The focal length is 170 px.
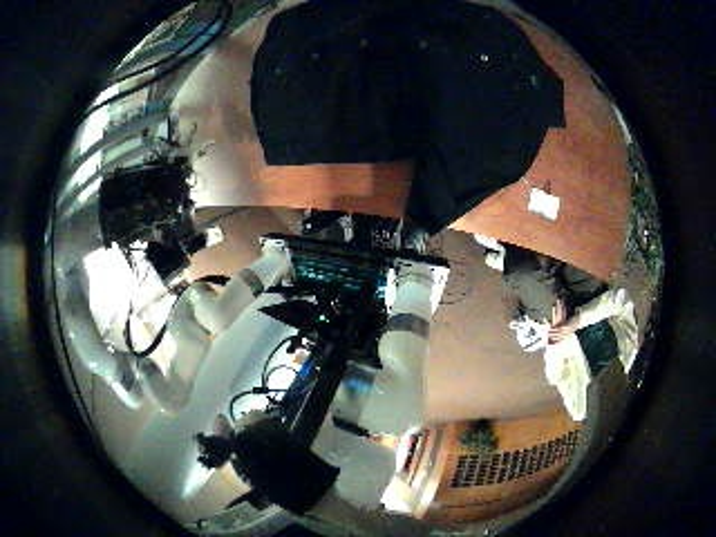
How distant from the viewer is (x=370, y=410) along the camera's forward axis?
170 millimetres

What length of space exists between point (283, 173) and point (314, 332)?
1.293 ft

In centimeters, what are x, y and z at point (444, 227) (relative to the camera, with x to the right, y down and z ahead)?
(15.4, -6.3, 25.9)

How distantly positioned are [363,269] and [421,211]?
0.23 m

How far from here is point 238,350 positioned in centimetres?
54.1

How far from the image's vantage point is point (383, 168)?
0.847 feet

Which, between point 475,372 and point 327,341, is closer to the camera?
point 327,341

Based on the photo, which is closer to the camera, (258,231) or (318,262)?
(318,262)

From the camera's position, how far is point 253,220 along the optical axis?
5.348ft

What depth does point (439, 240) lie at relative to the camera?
998 millimetres

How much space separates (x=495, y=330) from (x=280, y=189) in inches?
69.77

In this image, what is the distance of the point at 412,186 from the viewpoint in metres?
0.25

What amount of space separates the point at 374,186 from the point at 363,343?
0.38m

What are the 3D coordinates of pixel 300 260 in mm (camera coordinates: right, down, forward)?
(-165, -12, 531)

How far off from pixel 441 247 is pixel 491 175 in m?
0.91

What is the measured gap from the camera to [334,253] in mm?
466

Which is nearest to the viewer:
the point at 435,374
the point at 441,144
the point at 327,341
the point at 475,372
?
the point at 441,144

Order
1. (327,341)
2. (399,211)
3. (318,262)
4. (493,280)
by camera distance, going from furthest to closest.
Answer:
(493,280), (318,262), (327,341), (399,211)

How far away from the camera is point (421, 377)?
214 mm

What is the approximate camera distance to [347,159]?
268 mm

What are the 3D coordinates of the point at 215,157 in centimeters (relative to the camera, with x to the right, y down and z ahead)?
(-43.3, -33.9, 38.0)

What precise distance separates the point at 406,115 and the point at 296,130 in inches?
8.08
